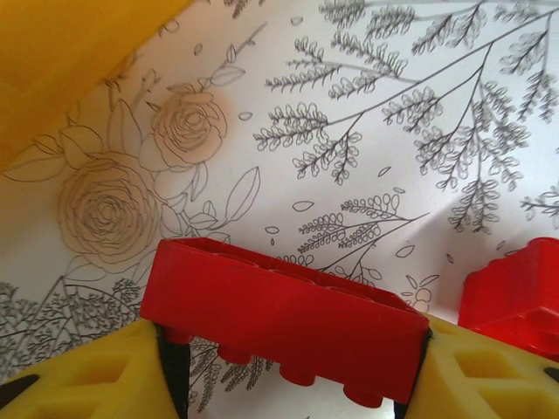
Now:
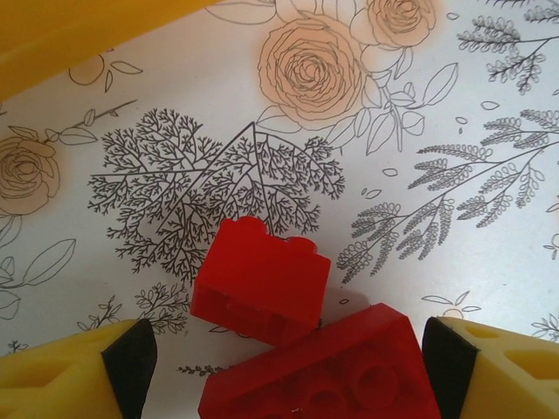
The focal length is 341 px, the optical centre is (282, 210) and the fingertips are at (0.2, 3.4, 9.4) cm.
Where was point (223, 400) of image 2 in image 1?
out of view
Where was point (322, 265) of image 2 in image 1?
out of view
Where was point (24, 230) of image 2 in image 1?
out of view
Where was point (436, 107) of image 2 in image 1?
[241, 222]
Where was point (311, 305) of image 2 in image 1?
out of view
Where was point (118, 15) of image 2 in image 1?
out of view
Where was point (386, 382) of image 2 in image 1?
out of view
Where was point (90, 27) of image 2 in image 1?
out of view
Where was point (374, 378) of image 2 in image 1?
out of view
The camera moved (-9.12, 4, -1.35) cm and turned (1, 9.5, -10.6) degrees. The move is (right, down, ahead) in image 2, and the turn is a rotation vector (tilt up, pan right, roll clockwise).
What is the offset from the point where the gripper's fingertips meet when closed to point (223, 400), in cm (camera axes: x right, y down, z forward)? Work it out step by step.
In image 1: out of view, so can't triangulate
Depth by eye ≈ 9.3 cm
Right of the camera = (x − centre x) × depth / focal length = (223 − 282) × 9.3 / 341 = -1.6 cm
Down from the camera = (y − centre y) × depth / focal length = (400 − 210) × 9.3 / 341 = 5.2 cm
From the fingertips = (right, down, depth) − fingertips = (-1.6, 5.2, 9.3) − (0.2, 3.4, 9.4) = (-1.8, 1.8, -0.1) cm
Is that point where the fingertips would close? maybe
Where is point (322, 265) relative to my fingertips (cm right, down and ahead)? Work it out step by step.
In image 1: out of view, so can't triangulate
Depth by eye ≈ 9.3 cm
Right of the camera = (x − centre x) × depth / focal length = (322 − 282) × 9.3 / 341 = 1.1 cm
Down from the camera = (y − centre y) × depth / focal length = (265 − 210) × 9.3 / 341 = 1.5 cm
From the fingertips = (right, down, depth) − fingertips = (1.1, 1.5, 9.3) − (0.2, 3.4, 9.4) = (0.9, -1.9, -0.1) cm
Is that point where the fingertips would close? maybe
